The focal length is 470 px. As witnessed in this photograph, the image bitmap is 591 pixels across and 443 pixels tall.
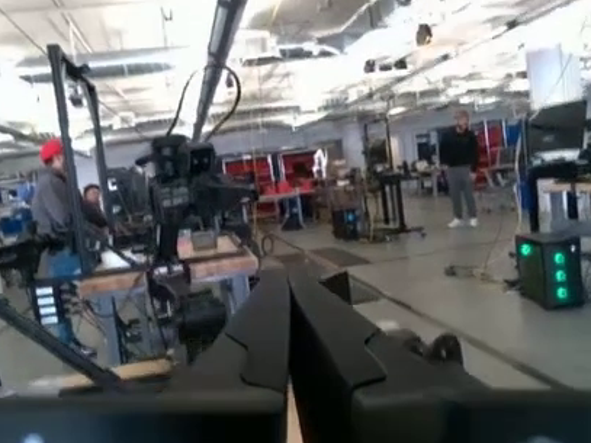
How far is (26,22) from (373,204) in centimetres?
419.0

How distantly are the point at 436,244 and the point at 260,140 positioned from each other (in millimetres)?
2341

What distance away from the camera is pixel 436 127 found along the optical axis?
5896 millimetres

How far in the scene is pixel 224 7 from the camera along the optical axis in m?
3.333

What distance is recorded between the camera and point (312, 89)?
5659 millimetres

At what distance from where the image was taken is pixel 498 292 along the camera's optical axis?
376.4 centimetres

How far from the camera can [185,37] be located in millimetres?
4979

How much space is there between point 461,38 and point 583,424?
20.674 feet

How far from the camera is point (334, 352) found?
73 millimetres

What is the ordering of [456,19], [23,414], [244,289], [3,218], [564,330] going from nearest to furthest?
[23,414] < [244,289] < [564,330] < [3,218] < [456,19]

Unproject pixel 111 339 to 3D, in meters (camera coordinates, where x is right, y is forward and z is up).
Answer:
(-0.775, 1.912, -0.494)

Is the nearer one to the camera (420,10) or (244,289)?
(244,289)

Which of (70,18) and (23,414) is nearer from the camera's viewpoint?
(23,414)

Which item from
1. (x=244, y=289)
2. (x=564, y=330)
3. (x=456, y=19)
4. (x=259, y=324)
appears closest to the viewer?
(x=259, y=324)

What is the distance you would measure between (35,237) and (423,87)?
495.2 cm

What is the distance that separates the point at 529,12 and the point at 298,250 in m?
3.662

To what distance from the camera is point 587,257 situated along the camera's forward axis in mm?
3600

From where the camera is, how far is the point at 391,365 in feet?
0.217

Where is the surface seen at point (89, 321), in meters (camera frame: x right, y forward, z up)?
(-0.899, 1.975, -0.437)

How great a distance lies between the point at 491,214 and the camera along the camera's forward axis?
610.0cm

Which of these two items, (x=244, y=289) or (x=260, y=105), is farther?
(x=260, y=105)

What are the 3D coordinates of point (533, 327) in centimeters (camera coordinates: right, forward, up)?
(144.1, 304.8, -64.6)

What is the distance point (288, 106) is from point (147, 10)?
1973 millimetres
